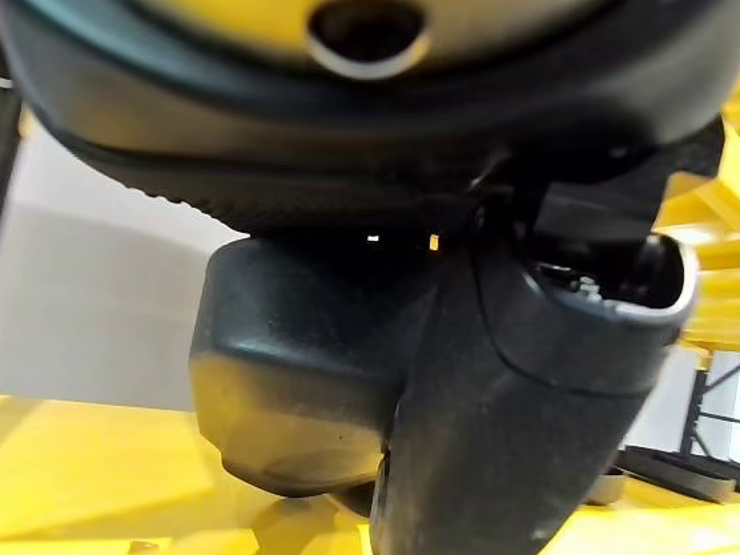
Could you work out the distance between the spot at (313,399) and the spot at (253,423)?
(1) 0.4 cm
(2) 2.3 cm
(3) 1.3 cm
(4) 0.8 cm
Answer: (2)
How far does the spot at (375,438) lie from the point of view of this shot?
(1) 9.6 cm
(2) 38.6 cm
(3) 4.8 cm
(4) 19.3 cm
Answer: (1)
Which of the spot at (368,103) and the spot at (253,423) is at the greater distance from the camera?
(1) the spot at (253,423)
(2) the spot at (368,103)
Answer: (1)
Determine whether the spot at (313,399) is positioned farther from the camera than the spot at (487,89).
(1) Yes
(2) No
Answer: (1)
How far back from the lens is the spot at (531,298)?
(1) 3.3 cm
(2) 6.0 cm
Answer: (2)
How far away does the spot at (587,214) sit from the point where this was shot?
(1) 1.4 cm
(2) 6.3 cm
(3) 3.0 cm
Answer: (2)
